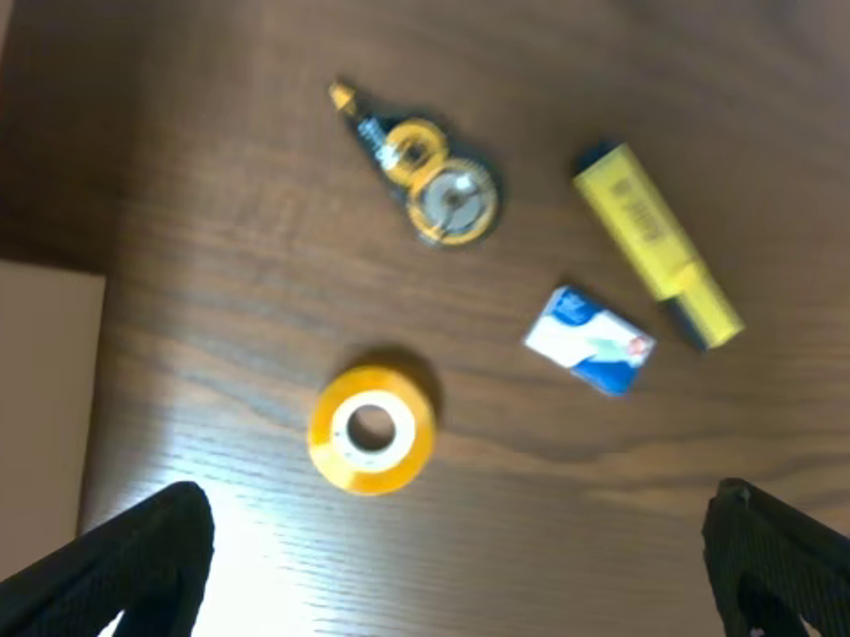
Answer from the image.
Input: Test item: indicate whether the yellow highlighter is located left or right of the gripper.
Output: right
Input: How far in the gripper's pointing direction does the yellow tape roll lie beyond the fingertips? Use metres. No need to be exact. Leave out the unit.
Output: 0.15
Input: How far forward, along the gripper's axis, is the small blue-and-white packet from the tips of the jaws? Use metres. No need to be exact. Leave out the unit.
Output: 0.17
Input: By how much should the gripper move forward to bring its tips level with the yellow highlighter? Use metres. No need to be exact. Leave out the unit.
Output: 0.19
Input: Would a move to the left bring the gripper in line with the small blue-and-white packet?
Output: No
